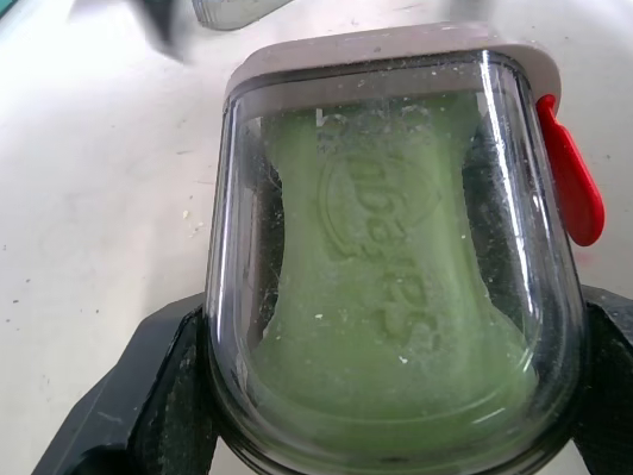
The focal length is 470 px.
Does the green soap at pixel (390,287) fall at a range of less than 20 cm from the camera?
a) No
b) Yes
b
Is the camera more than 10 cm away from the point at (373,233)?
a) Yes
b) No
b
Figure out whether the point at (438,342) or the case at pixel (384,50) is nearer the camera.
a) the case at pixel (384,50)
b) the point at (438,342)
b
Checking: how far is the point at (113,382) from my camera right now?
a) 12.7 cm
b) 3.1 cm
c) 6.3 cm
c
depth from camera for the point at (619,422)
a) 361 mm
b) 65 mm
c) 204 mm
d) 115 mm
b
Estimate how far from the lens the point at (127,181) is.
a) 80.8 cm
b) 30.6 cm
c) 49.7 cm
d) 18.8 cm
d
